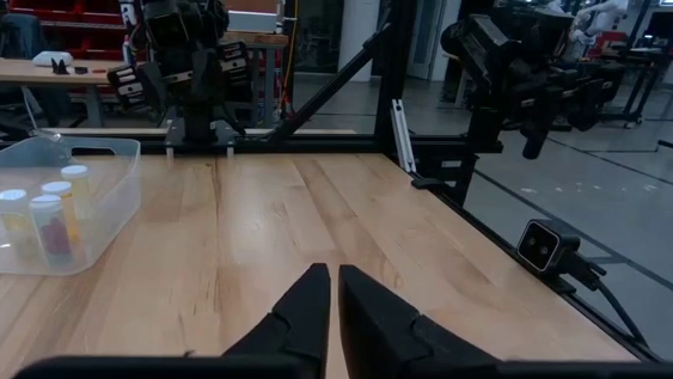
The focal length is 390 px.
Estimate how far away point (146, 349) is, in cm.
29.5
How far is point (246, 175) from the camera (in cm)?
63.7
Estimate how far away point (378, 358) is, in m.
0.071
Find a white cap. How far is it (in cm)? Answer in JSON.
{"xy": [77, 171], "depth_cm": 43.3}
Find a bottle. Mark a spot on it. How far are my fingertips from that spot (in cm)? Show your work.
Where the fingertips would meet: at (340, 286), depth ≈ 11.0 cm
Bottle: at (47, 213), depth ≈ 35.4 cm
Ahead = object depth − fingertip depth = 35.4 − 11.0 = 24.4 cm
Right of the fingertips ≈ -24.7 cm
Down from the fingertips ≈ -2.4 cm
Total distance = √(ahead² + right² + down²) = √(24.4² + (-24.7)² + (-2.4)²) = 34.8 cm
